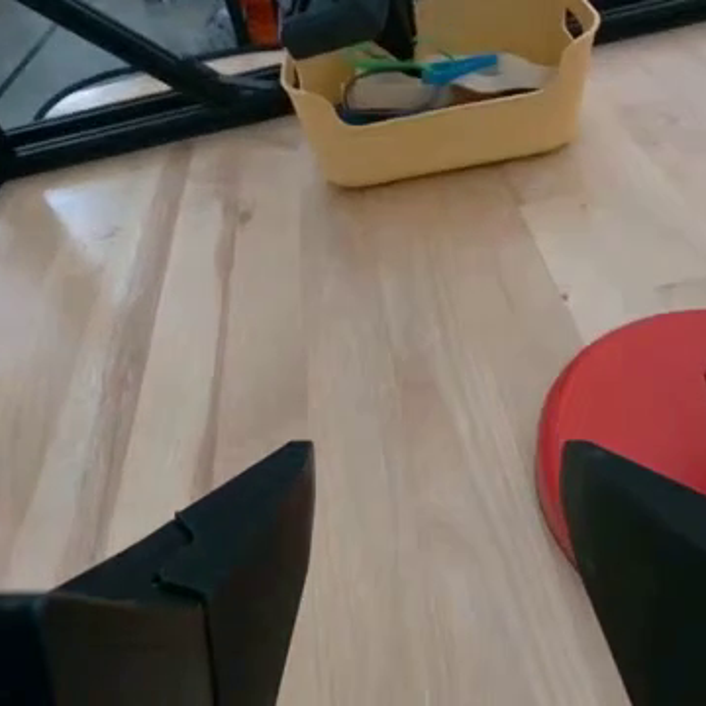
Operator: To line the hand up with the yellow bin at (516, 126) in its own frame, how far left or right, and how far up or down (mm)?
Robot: It's 82 mm to the right and 50 mm up.
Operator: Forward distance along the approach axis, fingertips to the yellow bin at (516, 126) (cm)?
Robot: Something like 34.2 cm.
